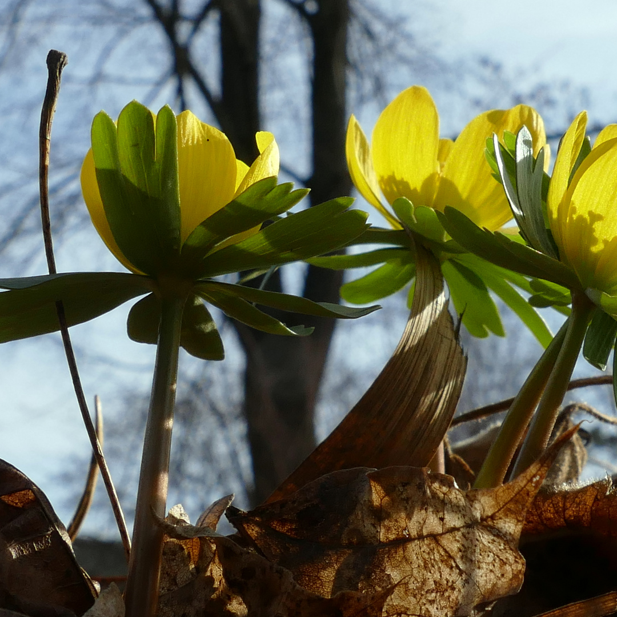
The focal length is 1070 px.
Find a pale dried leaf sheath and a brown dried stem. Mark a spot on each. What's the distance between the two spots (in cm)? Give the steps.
Pale dried leaf sheath: pixel (400, 393), depth ≈ 14.6 cm
Brown dried stem: pixel (49, 256), depth ≈ 15.5 cm
Offset across the image ≈ 5.4 cm
Depth offset = 15.5 − 14.6 = 0.9 cm
Straight-line distance = √(offset across the image² + depth offset²) = √(5.4² + 0.9²) = 5.5 cm
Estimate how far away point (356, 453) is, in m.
0.143
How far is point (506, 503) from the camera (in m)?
0.142
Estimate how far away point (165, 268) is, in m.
0.150
